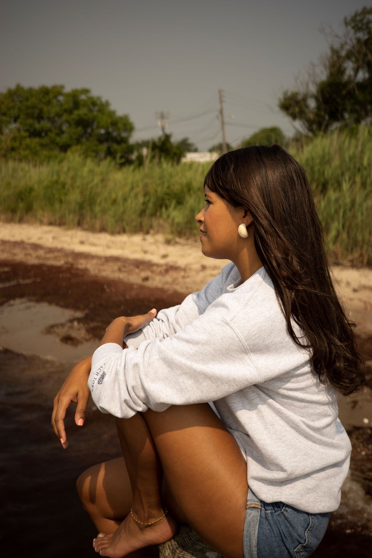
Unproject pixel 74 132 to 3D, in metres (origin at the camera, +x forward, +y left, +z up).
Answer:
(33.03, 8.35, 10.98)

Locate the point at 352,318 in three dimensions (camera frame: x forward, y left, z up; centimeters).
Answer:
(348, -131, -31)

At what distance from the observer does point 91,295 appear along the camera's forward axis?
414cm

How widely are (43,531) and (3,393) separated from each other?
103 cm

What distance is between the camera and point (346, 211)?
4.82m

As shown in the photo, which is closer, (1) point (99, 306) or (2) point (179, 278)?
(1) point (99, 306)

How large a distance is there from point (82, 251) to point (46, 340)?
107 inches

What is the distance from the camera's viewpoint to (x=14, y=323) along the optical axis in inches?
138

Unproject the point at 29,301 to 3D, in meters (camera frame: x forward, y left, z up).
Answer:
(4.00, 1.41, -0.21)

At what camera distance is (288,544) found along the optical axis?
3.61 ft

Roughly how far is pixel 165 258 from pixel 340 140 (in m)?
2.74

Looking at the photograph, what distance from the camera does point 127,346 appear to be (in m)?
1.63

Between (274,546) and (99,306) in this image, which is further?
(99,306)

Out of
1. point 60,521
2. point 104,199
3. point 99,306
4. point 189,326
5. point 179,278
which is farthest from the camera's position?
point 104,199

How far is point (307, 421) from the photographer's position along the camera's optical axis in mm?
1118

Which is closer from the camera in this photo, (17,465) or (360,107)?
(17,465)

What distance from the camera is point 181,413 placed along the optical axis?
113 centimetres

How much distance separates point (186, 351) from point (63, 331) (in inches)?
97.5

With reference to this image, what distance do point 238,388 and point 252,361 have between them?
7 cm

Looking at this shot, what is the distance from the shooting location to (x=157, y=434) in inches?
45.3

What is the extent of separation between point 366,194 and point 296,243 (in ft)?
14.4

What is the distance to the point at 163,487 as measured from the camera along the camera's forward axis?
1.39 m

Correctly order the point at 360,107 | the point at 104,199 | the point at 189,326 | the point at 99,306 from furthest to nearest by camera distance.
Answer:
the point at 360,107
the point at 104,199
the point at 99,306
the point at 189,326
